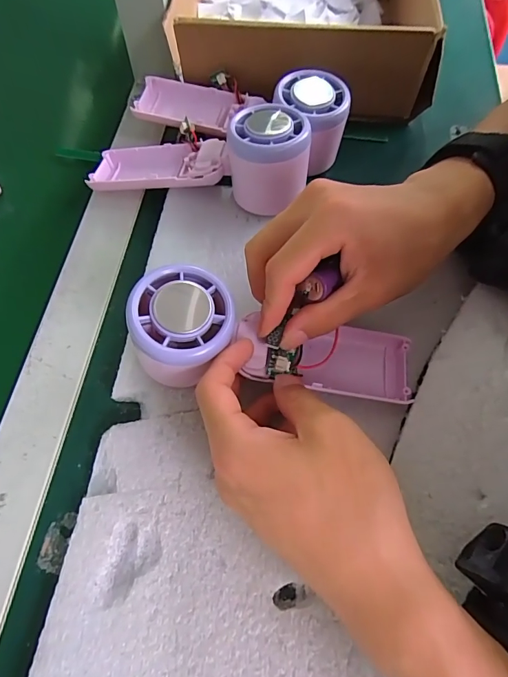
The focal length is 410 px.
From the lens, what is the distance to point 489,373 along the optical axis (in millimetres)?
245

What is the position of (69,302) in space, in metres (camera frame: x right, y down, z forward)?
(-0.129, -0.025, 0.288)

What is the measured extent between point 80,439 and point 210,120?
0.917 ft

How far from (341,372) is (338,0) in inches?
15.94

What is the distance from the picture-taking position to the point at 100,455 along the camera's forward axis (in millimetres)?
236

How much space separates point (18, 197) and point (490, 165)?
0.348 m

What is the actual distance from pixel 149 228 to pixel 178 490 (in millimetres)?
189

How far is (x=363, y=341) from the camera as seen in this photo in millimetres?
257

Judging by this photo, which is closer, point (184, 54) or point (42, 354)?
point (42, 354)

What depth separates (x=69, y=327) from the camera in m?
0.280

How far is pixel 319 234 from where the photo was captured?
19.7 centimetres

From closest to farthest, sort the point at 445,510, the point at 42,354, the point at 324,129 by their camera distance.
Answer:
1. the point at 445,510
2. the point at 42,354
3. the point at 324,129

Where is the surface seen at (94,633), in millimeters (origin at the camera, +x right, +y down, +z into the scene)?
(-77, 142, 198)

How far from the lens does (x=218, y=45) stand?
1.039ft

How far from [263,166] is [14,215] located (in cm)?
22.6

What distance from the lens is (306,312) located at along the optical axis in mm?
222

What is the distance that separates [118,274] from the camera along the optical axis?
0.982 ft

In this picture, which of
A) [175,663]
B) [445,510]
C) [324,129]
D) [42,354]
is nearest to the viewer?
[175,663]

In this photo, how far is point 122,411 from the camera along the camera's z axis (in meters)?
0.256

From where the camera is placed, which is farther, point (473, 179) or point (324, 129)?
point (324, 129)

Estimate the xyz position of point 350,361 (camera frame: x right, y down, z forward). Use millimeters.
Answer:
(58, 14, 249)

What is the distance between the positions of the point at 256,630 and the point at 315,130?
1.021ft
